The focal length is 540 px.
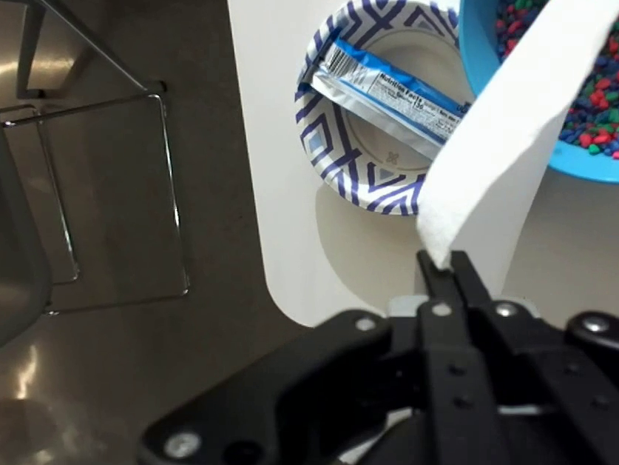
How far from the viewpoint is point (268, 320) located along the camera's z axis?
1.399 metres

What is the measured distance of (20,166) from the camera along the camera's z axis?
64.66 inches

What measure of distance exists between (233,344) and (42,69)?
911 millimetres

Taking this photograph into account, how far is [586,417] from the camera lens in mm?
83

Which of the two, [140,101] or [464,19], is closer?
[464,19]

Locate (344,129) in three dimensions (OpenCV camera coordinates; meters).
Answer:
(0.027, -0.076, 0.400)

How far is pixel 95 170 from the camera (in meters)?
1.531

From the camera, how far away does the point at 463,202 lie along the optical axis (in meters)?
0.156

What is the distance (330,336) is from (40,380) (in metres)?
2.034

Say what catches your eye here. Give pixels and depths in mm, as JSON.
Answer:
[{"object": "wrapped bar", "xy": [390, 94], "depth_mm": 354}, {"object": "patterned bowl", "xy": [344, 158], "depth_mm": 395}]

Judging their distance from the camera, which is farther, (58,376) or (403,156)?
(58,376)

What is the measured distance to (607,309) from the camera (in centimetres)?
35.5

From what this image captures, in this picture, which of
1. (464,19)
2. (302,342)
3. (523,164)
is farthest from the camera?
(464,19)

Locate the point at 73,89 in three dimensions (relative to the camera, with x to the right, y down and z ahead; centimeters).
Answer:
(-62.9, -38.4, 149.5)

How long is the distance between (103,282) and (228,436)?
5.379 ft

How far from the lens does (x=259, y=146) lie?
0.467 m

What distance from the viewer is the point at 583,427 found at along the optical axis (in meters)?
0.080

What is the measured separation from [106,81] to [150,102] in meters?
0.149
